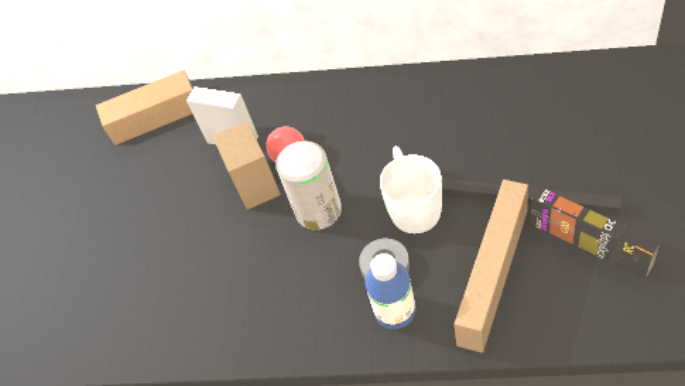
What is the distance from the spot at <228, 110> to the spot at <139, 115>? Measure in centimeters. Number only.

17.4

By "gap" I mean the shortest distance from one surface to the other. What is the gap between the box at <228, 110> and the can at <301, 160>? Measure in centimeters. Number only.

12.8

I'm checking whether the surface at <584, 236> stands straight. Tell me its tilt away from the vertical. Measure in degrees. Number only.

0

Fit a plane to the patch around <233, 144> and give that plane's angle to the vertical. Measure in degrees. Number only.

90

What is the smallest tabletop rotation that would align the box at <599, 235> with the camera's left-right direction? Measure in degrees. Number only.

37

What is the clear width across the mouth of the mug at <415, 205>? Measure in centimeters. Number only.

7.6

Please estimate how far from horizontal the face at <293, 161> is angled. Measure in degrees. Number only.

0

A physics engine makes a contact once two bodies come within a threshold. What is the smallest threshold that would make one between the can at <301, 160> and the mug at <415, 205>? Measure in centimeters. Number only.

6.5

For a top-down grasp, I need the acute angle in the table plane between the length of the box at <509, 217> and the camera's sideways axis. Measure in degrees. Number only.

68

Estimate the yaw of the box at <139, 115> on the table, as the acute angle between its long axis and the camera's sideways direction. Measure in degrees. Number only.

22

